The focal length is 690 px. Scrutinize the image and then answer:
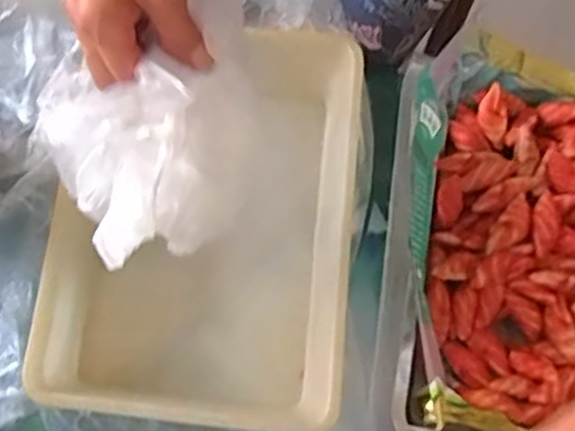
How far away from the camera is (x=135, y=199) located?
42.6cm

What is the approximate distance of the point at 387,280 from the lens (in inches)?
27.13

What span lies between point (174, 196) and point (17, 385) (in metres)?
0.269

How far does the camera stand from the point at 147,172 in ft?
1.407

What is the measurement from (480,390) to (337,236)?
0.188 metres

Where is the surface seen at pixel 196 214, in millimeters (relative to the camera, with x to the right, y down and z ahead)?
(-65, 0, 482)

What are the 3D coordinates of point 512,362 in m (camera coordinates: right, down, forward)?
(0.206, 0.139, 0.657)

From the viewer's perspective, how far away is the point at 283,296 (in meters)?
0.712

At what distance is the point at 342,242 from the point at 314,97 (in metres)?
0.240

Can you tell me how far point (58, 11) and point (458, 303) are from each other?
1.596 ft

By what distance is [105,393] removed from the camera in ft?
1.970

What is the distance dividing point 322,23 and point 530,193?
268mm

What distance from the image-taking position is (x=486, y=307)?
660 millimetres

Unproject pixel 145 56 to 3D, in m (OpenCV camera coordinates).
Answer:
(-0.087, -0.095, 0.416)

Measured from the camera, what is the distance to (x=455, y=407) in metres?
0.612

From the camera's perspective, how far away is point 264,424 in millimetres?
618

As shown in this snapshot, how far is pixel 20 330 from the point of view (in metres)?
0.607

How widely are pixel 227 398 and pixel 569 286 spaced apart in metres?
0.326
